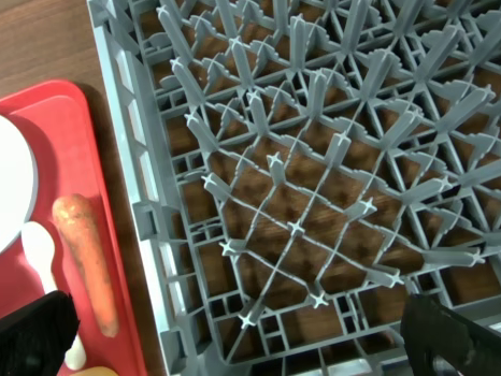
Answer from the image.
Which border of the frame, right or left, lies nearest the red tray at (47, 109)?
left
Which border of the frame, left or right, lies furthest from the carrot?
right
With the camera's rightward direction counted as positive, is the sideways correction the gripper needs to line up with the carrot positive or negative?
negative
